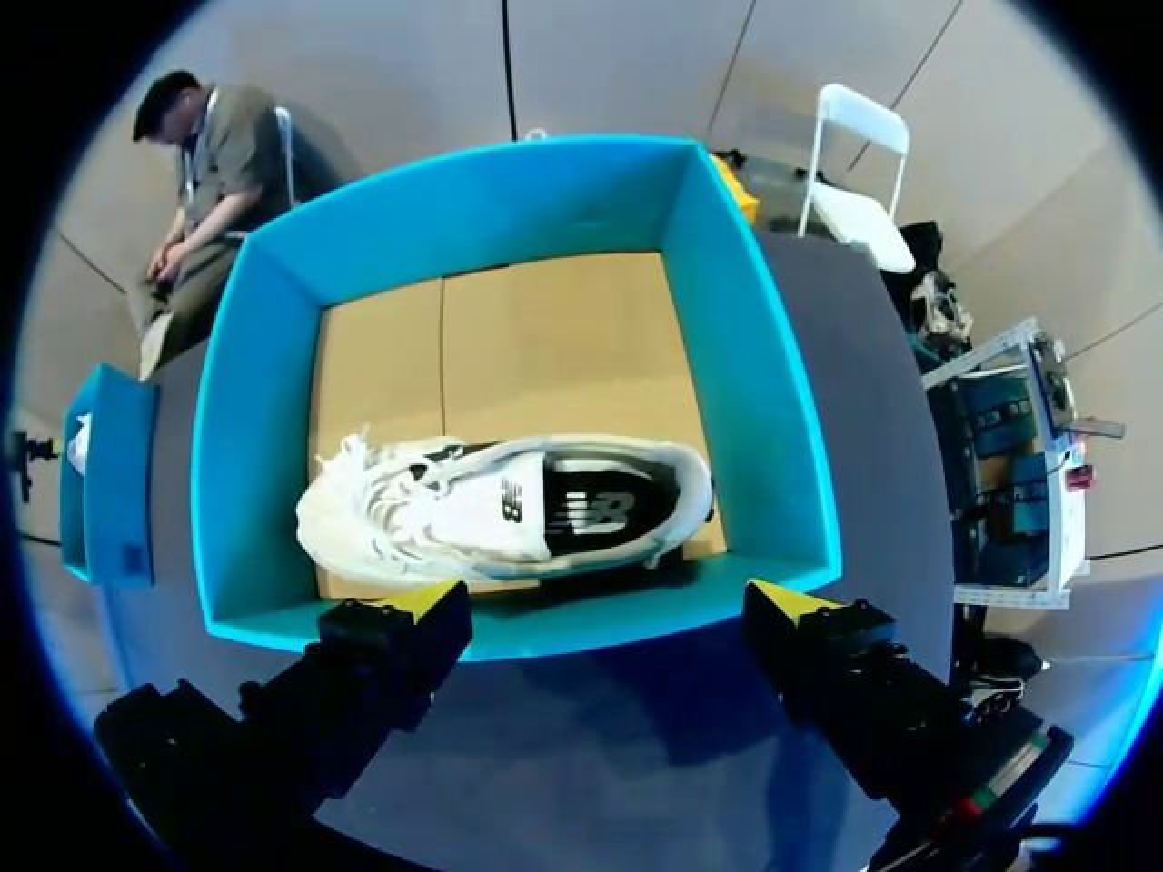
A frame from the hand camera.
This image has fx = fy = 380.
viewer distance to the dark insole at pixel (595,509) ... 0.244 m.
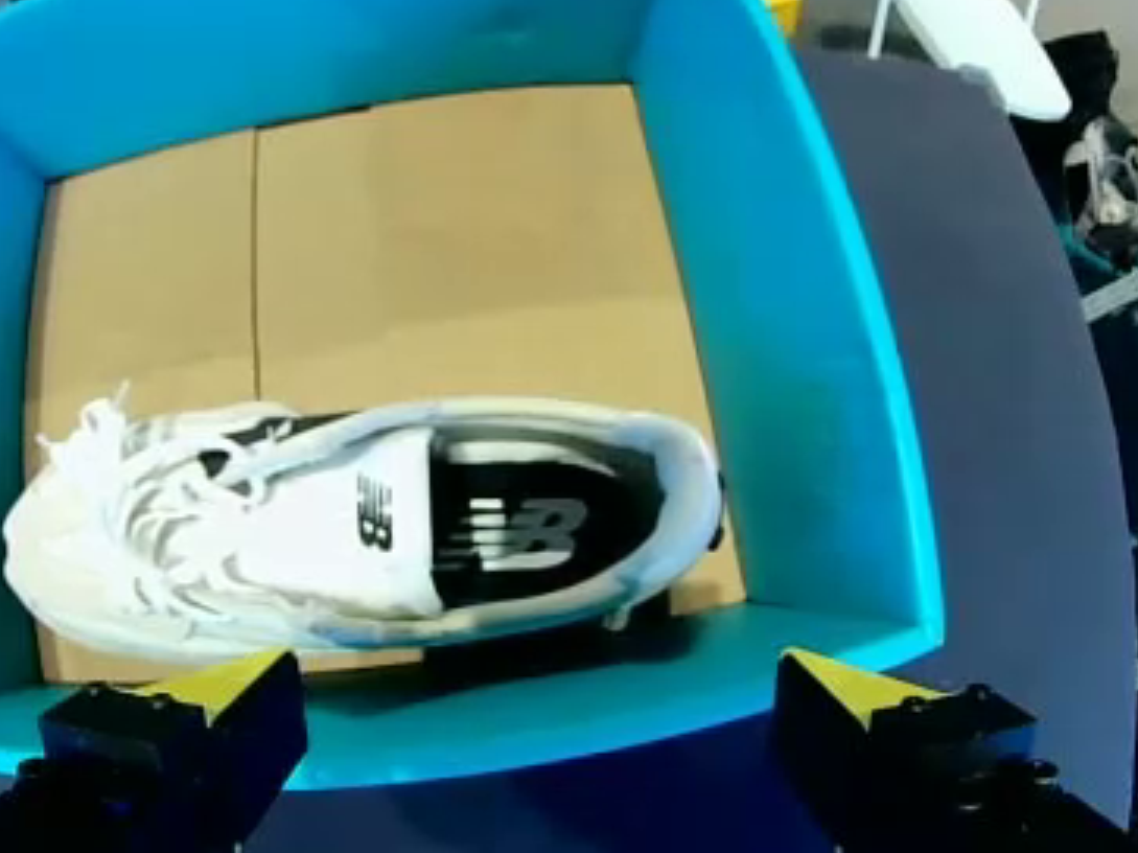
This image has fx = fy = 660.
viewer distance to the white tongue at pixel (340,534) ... 0.181 m.
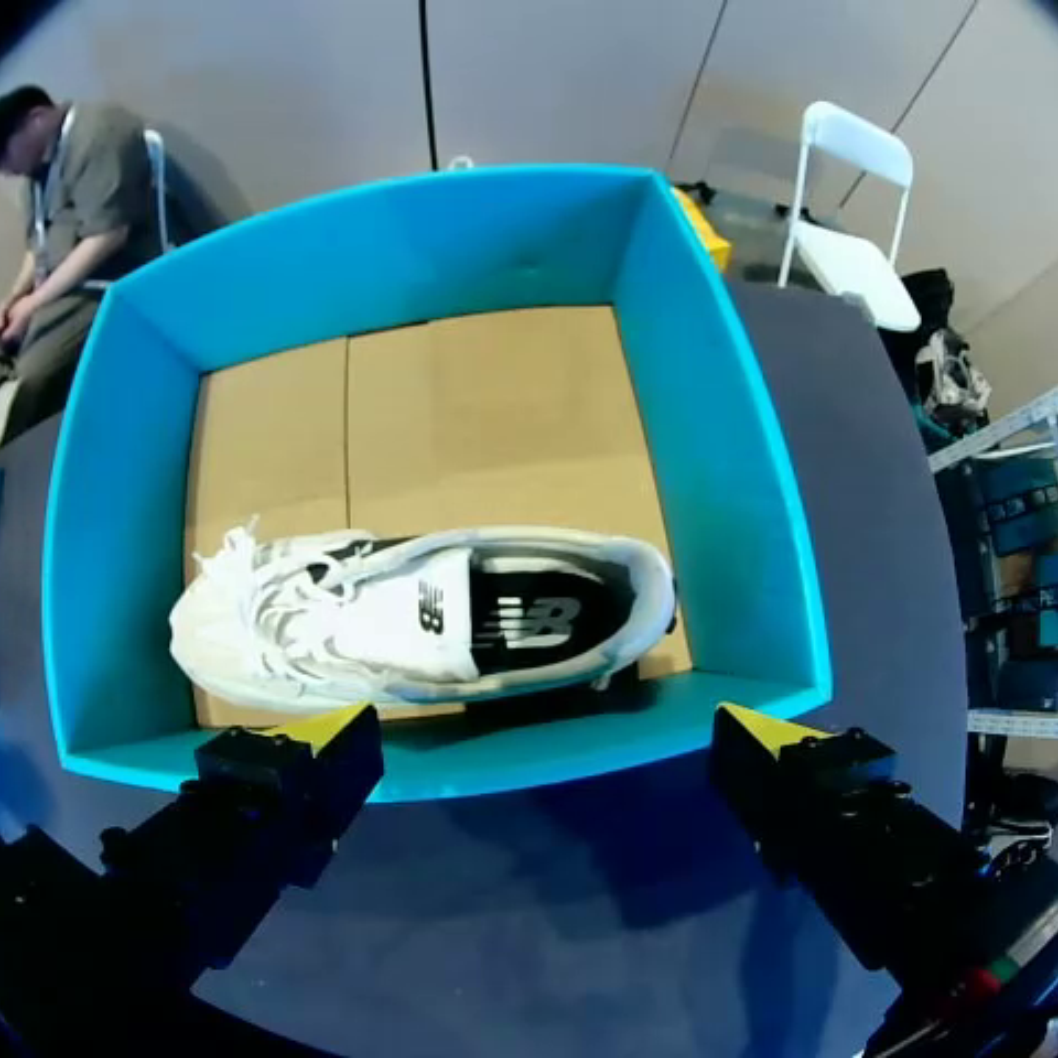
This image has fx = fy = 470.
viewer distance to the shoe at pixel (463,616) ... 0.176 m.
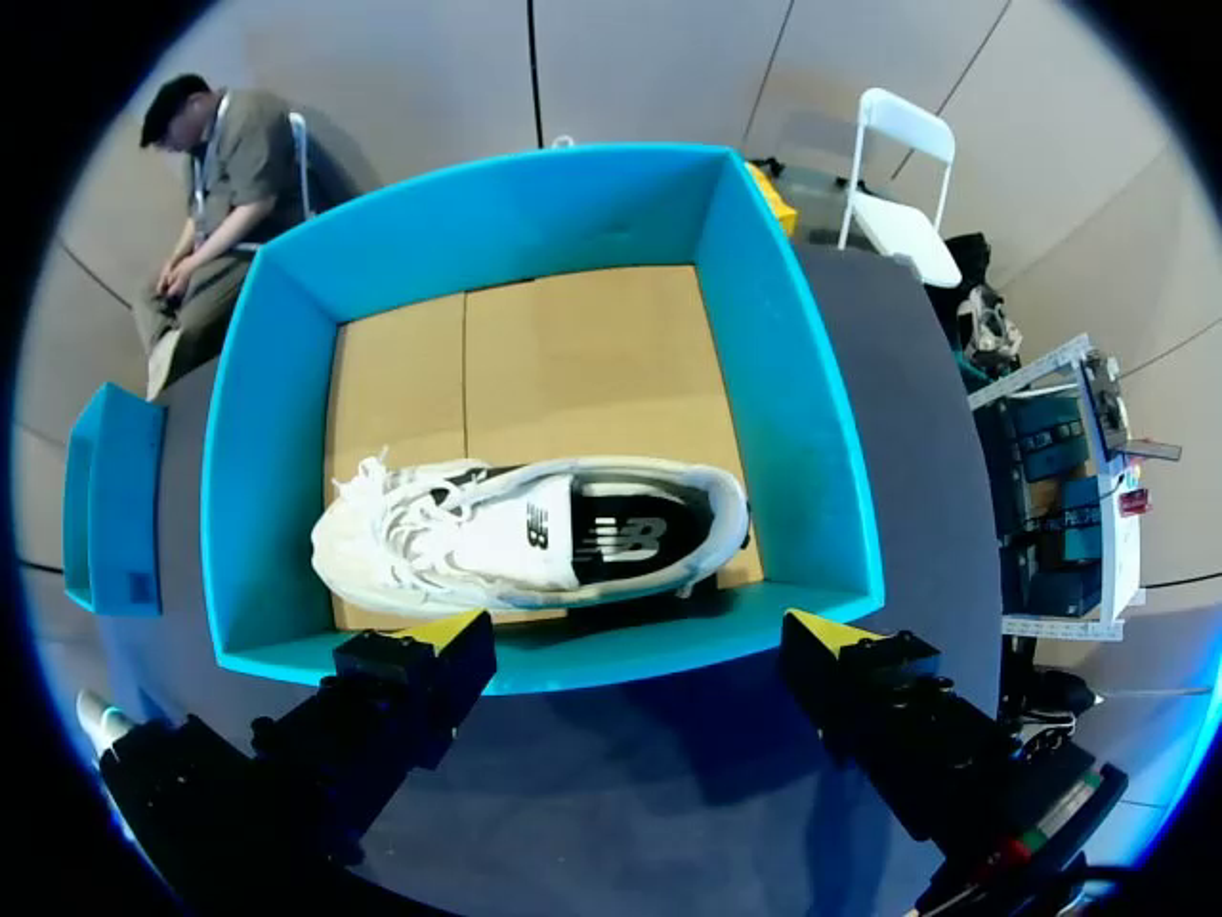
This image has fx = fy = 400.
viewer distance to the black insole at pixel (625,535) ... 0.244 m.
